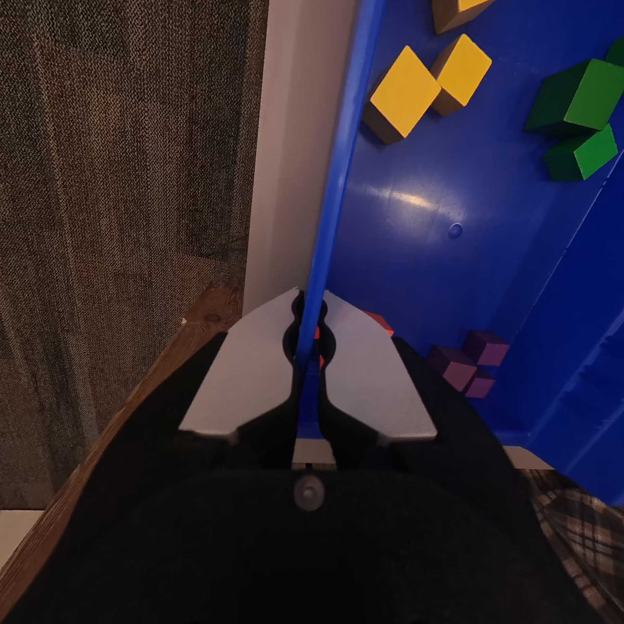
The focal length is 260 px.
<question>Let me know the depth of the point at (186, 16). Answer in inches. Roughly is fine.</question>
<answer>I'd estimate 25 in.</answer>
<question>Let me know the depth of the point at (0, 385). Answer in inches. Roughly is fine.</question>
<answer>I'd estimate 41 in.</answer>
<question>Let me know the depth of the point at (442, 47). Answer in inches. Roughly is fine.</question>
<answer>I'd estimate 5 in.</answer>
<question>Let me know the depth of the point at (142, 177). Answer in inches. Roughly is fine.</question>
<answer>I'd estimate 31 in.</answer>
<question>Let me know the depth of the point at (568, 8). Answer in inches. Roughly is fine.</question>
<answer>I'd estimate 5 in.</answer>
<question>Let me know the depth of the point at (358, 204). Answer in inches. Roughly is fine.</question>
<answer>I'd estimate 6 in.</answer>
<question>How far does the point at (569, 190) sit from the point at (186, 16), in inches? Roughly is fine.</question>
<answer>About 37 in apart.</answer>
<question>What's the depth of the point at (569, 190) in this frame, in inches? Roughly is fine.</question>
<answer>Estimated at 7 in.</answer>
